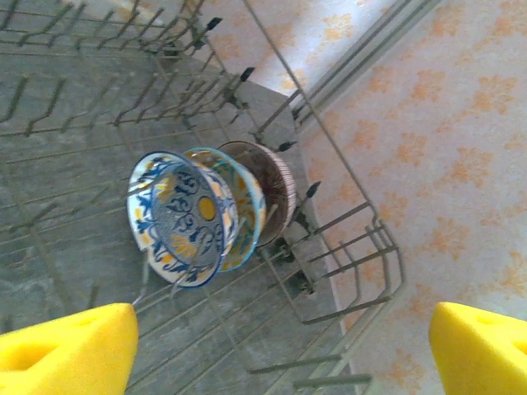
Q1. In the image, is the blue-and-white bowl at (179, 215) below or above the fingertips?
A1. Above.

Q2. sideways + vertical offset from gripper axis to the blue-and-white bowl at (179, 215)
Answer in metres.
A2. 0.104 m left and 0.099 m down.

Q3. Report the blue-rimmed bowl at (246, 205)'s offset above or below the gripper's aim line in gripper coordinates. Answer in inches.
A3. 2.8 in down.

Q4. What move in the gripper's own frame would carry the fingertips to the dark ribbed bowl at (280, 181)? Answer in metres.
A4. 0.003 m left, 0.063 m down and 0.232 m forward.

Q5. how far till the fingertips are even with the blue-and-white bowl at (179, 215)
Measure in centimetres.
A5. 22.8 cm.

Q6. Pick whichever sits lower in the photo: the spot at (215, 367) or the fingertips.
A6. The spot at (215, 367).

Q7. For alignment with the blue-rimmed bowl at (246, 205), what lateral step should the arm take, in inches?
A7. 1.3 in left.

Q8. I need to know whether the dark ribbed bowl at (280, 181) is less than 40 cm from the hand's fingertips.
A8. Yes.

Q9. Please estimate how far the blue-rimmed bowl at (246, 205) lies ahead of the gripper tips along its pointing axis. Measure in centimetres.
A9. 19.9 cm.

